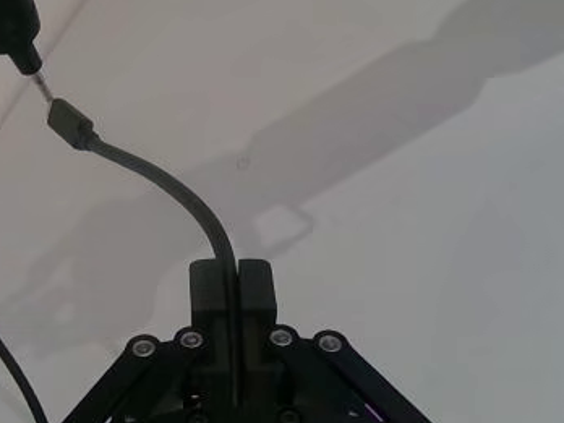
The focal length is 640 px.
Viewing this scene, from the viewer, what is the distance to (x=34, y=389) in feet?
0.997

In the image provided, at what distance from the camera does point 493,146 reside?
0.316 meters

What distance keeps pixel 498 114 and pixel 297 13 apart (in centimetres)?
17.8

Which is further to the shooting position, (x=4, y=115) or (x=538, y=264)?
(x=4, y=115)

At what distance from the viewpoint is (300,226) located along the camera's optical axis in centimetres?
31.6

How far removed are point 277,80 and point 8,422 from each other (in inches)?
9.84

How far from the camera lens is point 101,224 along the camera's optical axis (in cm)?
36.5

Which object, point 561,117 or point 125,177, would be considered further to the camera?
point 125,177

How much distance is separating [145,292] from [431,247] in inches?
5.53

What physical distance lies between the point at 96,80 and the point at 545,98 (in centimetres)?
31.6

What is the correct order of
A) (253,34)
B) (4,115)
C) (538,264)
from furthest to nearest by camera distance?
1. (4,115)
2. (253,34)
3. (538,264)

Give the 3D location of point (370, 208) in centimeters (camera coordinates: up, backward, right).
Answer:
(0.2, -31.2, 4.1)

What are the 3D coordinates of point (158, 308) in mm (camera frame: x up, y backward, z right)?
(-48, -310, -61)

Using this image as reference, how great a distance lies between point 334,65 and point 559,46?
12.2 cm

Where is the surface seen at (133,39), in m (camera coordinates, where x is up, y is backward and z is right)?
(0.139, -0.504, -0.120)

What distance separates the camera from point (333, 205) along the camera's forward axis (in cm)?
31.9

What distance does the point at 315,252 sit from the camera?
0.303 metres

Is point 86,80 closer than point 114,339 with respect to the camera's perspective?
No

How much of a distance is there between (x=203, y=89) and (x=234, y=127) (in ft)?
0.177

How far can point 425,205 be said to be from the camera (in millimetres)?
303

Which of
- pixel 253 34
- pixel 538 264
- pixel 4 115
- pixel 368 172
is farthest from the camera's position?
pixel 4 115

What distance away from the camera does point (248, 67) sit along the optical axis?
42.3 centimetres

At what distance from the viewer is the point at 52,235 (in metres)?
0.375
